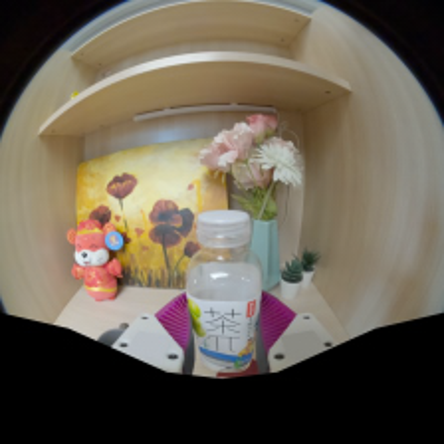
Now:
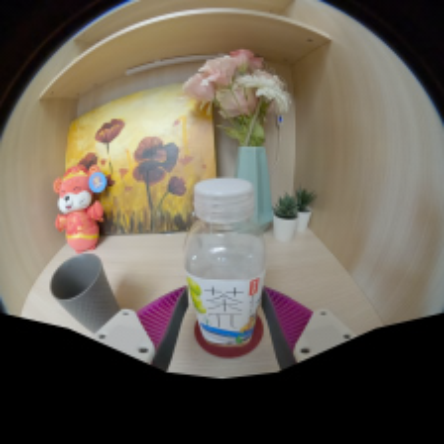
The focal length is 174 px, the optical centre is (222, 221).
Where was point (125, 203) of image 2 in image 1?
[143, 261]
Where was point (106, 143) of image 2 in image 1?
[119, 199]
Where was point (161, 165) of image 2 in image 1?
[177, 230]
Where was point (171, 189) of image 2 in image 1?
[187, 253]
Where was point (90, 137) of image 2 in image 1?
[101, 188]
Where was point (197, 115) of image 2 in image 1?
[211, 181]
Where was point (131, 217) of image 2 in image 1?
[149, 274]
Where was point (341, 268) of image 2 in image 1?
[337, 321]
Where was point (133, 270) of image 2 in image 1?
hidden
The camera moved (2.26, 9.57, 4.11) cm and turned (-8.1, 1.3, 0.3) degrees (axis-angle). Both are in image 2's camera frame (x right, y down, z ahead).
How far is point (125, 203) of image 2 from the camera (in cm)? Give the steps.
Match in image 1: (143, 261)
Lens distortion: too large to triangulate
Estimated depth ≈ 39.8 cm
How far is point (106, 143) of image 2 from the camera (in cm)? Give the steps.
Match in image 1: (119, 199)
Lens distortion: too large to triangulate
Estimated depth ≈ 35.8 cm
